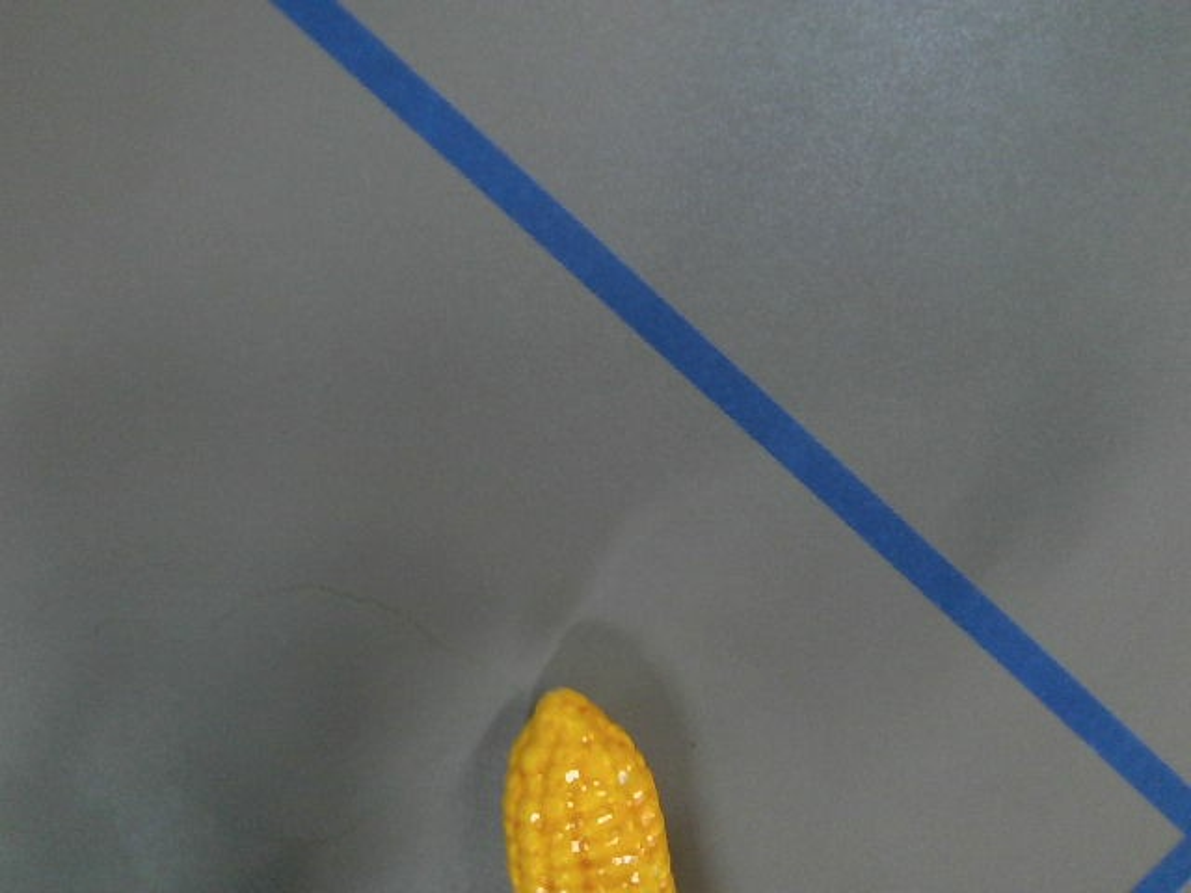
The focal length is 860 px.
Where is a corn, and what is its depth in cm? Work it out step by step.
Position in the image: (585, 828)
Edges: (507, 790), (655, 790)
Size in pixels = 655 - 507 = 148 px
Physical size ≈ 3.2 cm
Distance = focal length × physical size / size in pixels = 860 × 3.2 / 148 = 18.6 cm
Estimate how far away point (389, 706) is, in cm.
20.9
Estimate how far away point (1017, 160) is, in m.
0.201
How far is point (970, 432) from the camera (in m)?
0.208
